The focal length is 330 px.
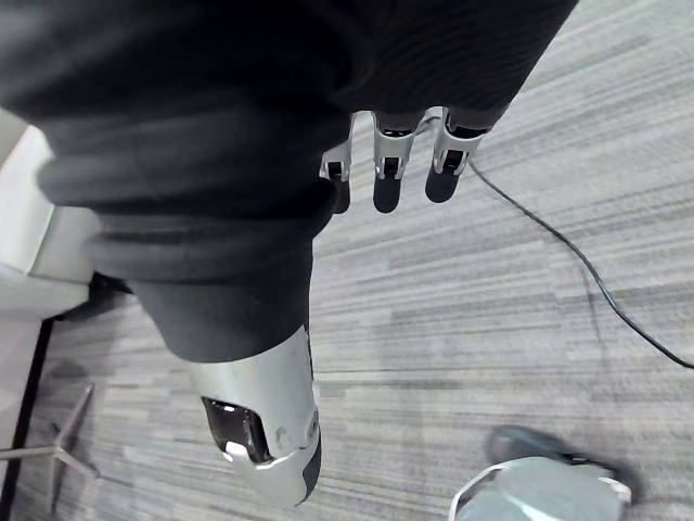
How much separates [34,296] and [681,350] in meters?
1.585

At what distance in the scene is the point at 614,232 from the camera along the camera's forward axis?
1.822ft

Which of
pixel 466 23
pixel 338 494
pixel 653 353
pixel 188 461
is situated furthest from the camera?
pixel 188 461

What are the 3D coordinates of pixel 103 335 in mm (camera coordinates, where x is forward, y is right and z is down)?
(1427, -1025, 273)

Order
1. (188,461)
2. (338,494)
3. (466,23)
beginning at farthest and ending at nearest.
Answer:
1. (188,461)
2. (338,494)
3. (466,23)

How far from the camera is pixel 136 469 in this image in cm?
103.3

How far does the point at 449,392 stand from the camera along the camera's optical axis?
2.032 feet

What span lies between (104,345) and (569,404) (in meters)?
1.625

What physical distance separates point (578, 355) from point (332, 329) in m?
0.482

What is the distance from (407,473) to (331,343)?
30.5 cm

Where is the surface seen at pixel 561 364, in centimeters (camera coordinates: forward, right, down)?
(54.4, 37.0, 15.1)

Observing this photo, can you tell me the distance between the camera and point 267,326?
6.9 cm

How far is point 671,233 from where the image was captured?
51.4cm

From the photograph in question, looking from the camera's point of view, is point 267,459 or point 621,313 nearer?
point 267,459

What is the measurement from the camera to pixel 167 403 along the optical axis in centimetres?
105.0

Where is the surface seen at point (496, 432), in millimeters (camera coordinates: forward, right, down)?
(564, 271, 274)

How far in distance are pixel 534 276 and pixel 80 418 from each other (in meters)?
1.686

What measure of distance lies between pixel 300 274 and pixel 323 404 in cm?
74.3

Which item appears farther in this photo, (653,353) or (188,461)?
(188,461)

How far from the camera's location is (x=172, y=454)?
96.7cm

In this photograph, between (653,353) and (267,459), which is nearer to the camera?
(267,459)

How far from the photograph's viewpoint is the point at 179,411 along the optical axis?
100.9 centimetres

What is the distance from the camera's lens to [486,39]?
68mm
